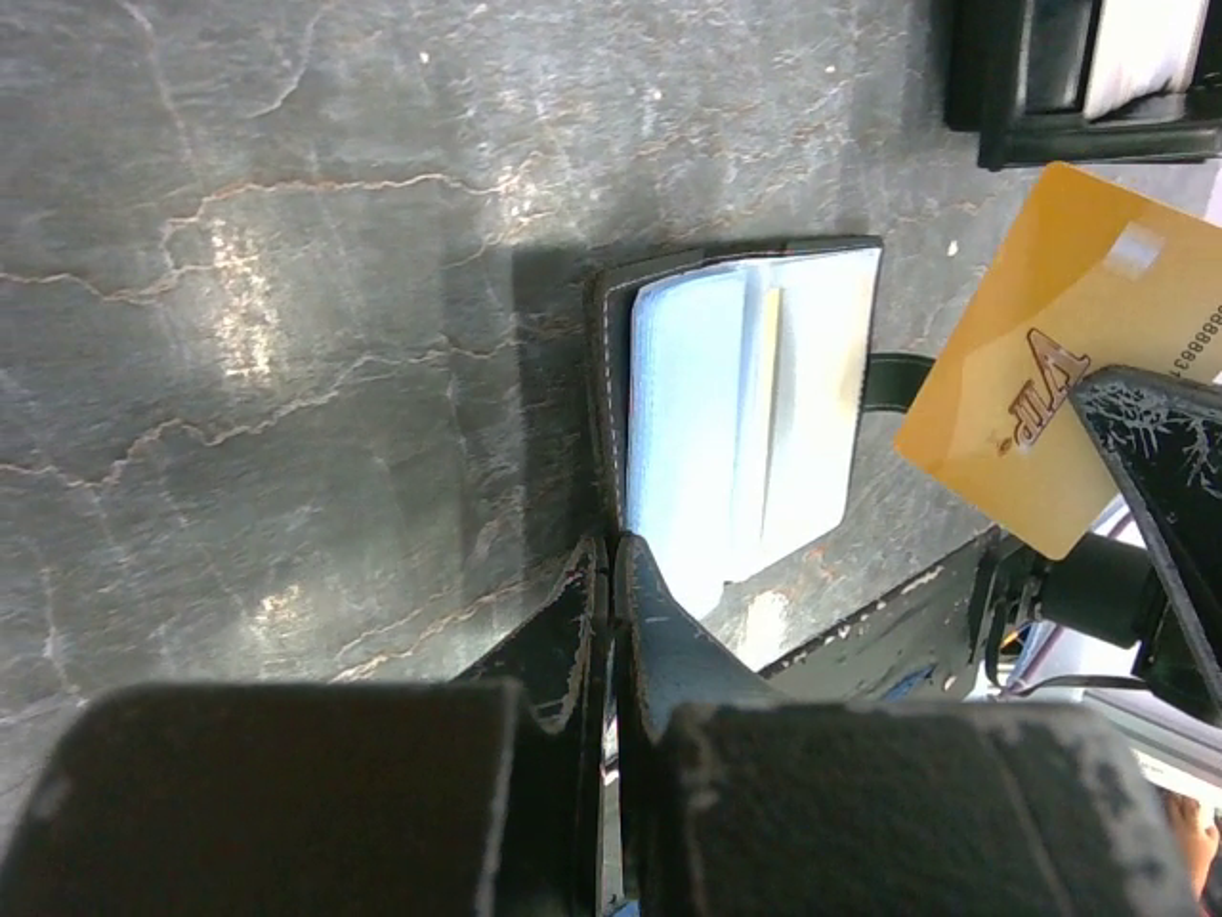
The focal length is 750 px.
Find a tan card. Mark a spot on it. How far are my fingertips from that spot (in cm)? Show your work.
Where the fingertips would meet: at (612, 559), depth ≈ 14.9 cm
Tan card: at (1104, 277), depth ≈ 17.1 cm
Forward = object depth - fingertip depth = 17.1 - 14.9 = 2.2 cm
Right of the fingertips ≈ 11.3 cm
Down from the fingertips ≈ -6.2 cm
Total distance = sqrt(forward^2 + right^2 + down^2) = sqrt(2.2^2 + 11.3^2 + (-6.2)^2) = 13.1 cm
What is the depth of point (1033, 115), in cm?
22.2
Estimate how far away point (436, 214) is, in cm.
13.8
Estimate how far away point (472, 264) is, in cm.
14.6
